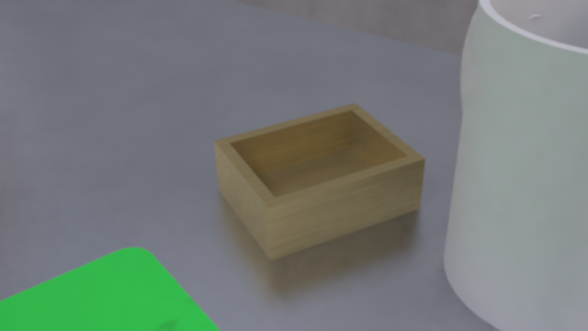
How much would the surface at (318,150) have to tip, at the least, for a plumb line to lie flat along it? about 0°
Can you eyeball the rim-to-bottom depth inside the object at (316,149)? about 0.020 m
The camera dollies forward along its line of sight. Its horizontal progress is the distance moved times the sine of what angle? about 57°
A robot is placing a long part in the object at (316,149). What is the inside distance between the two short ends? about 0.060 m
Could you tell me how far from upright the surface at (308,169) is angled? about 90°
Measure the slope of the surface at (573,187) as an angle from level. about 90°
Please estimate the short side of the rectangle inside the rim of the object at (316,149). about 0.044 m
